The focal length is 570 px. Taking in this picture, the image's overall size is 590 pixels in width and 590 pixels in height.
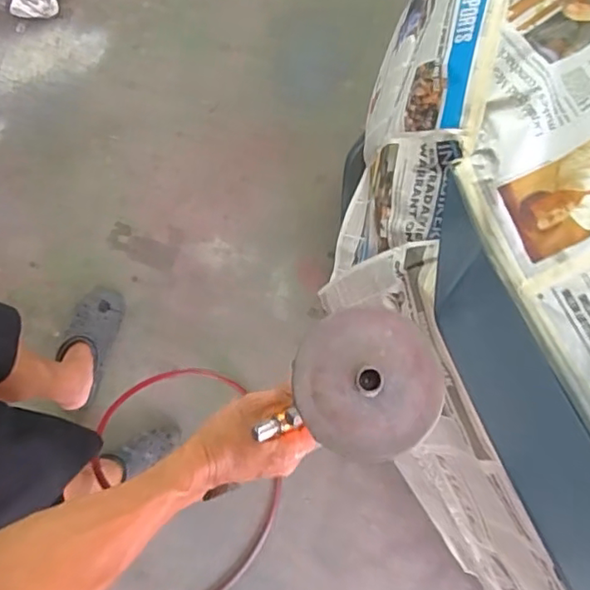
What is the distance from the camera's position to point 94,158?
1397 mm

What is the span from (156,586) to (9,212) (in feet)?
3.072

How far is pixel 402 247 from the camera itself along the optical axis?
0.809 m

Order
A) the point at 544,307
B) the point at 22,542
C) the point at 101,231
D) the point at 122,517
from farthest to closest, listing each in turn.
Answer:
the point at 101,231 > the point at 544,307 > the point at 122,517 > the point at 22,542

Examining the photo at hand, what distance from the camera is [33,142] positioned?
4.618ft

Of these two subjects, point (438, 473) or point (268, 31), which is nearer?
point (438, 473)

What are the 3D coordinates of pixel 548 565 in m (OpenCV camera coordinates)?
(0.309, 0.326, 0.734)

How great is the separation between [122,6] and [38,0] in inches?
8.63

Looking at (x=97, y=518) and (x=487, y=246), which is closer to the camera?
(x=97, y=518)

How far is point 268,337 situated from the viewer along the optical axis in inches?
53.05

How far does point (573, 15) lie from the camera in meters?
0.666

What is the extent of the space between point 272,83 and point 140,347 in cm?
75.9

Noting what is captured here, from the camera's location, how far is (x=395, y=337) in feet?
1.337

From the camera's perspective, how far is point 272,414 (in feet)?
1.839

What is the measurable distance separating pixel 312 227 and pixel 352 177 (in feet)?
0.635

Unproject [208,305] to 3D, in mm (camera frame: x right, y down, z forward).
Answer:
(-209, 21, 1376)

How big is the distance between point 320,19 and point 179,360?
971 mm

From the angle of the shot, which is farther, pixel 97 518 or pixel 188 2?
pixel 188 2

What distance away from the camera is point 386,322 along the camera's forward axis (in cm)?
40.8

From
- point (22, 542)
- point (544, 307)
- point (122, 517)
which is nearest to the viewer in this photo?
point (22, 542)

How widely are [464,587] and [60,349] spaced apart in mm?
1040

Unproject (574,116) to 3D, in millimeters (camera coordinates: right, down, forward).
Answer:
(332, -213, 661)

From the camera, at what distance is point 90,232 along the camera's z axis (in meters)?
1.377
